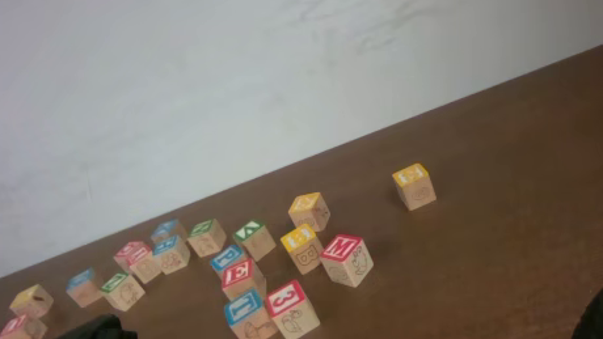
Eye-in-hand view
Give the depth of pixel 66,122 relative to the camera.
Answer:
633mm
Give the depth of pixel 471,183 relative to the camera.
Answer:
411mm
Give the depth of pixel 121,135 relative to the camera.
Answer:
639mm
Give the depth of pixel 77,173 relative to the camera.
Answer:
670mm
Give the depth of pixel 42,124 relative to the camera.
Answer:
636mm
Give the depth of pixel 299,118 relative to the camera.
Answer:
615mm
